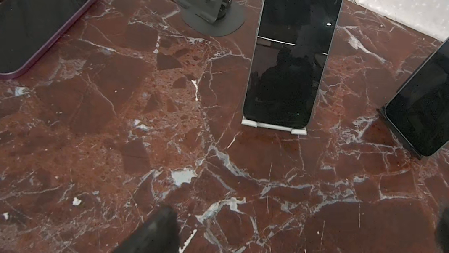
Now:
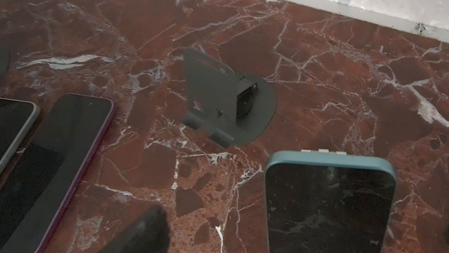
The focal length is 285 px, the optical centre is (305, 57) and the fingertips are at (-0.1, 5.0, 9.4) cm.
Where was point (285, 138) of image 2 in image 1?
[250, 39]
